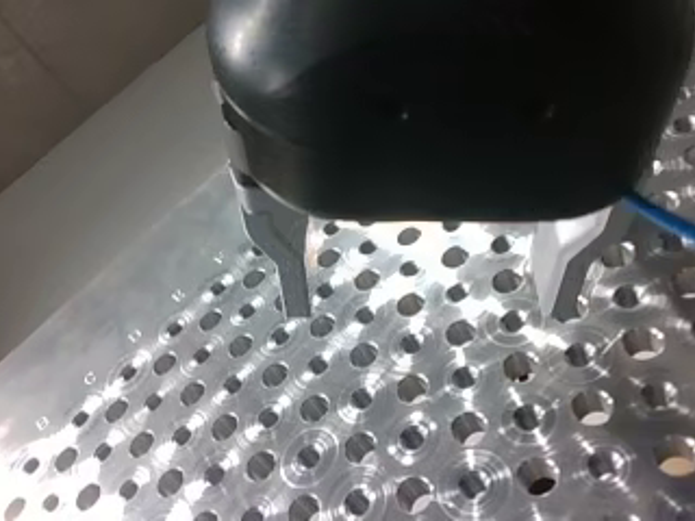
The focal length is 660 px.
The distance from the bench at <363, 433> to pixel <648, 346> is 0.072 m.
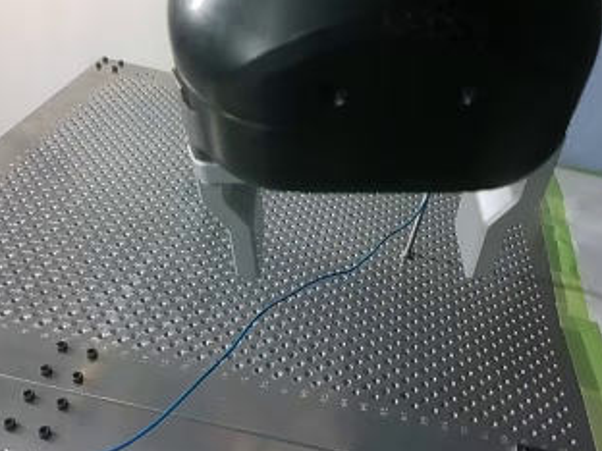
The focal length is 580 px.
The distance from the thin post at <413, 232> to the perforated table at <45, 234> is 0.450 m.
